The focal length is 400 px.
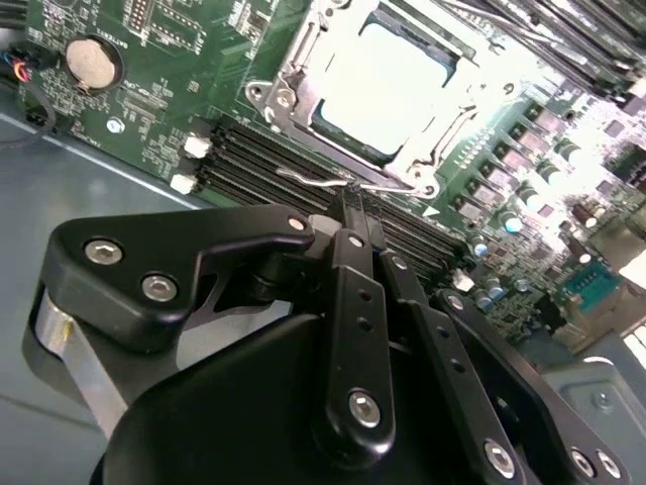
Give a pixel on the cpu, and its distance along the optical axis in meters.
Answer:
(389, 85), 0.165 meters

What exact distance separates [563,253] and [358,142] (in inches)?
5.08

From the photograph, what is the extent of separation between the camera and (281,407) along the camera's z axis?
0.065 meters

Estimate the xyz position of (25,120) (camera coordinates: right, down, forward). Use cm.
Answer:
(-13.6, -5.5, 18.2)

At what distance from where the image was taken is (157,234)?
8.3 centimetres

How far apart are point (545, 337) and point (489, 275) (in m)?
0.055

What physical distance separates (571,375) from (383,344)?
16.4 cm

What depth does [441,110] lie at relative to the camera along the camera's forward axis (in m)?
0.171

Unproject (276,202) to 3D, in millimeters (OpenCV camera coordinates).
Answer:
(-23, -19, 204)

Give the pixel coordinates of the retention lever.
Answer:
[343,182]

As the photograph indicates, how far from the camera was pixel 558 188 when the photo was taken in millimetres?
194

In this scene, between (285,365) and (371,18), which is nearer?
(285,365)

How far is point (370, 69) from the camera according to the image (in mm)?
162

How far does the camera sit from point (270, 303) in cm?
11.0

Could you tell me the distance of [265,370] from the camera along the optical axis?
0.070 m

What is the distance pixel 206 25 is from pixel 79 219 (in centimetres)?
12.1

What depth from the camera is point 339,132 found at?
0.593 ft

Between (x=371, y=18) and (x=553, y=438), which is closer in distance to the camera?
(x=553, y=438)

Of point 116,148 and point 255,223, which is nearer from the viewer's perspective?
point 255,223
